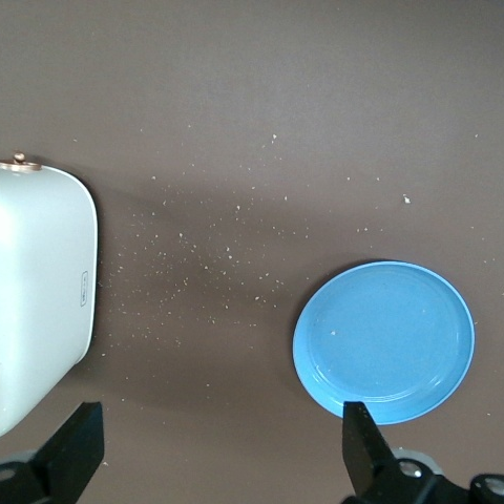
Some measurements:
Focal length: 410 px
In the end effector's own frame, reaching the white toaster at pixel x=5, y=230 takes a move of seventeen centimetres to the left, seven centimetres up and thirteen centimetres forward.
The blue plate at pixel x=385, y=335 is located thirty-four centimetres from the end effector's fingertips.
